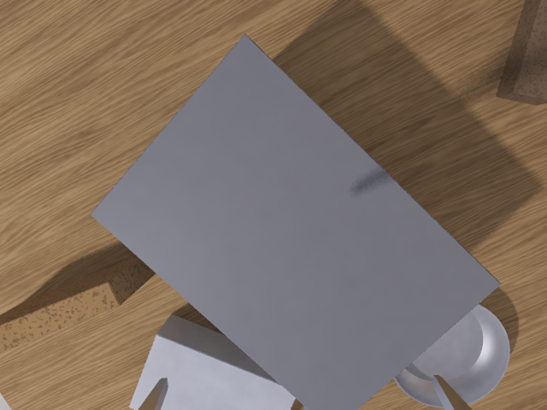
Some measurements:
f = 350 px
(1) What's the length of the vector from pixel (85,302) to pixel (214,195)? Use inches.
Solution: 5.6 in
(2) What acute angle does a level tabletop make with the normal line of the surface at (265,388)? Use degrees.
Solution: 90°
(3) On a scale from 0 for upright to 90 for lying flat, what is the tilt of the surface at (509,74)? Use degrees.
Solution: 0°
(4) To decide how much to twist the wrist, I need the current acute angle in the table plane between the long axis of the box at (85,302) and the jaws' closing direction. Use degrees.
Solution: 22°
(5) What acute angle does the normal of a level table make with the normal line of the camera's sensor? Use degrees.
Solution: 9°
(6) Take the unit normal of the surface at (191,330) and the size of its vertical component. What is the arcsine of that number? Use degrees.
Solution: 0°
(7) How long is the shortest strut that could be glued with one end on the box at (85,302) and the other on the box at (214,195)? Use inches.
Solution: 1.5 in
